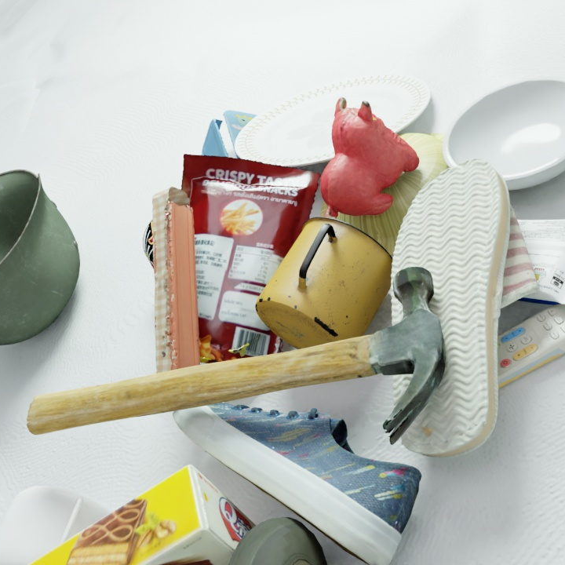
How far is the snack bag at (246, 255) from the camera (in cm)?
69.6
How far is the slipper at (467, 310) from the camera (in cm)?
57.4
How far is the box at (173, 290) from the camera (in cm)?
64.4
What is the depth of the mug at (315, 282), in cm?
63.2
